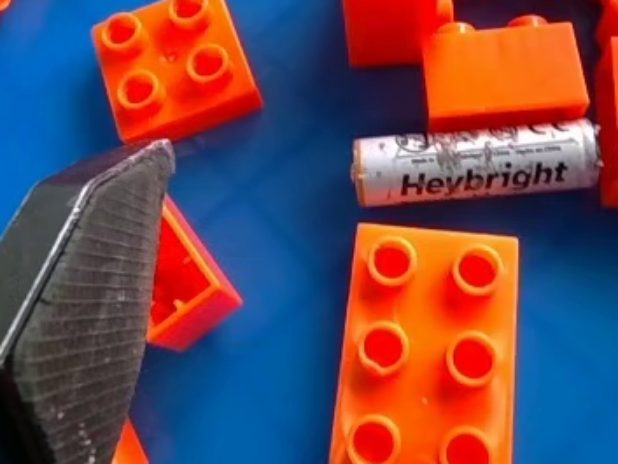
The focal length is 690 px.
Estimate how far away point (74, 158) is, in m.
0.158
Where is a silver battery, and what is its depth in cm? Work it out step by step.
Position in the image: (477, 163)
Endpoints: (352, 174), (598, 153)
Apparent span = √((598 - 352)² + (174 - 153)²) = 247 px
Actual span ≈ 4.9 cm
Depth = focal length × actual span / apparent span = 690 × 4.9 / 247 = 13.7 cm
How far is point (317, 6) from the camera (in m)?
0.171
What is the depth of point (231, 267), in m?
0.145
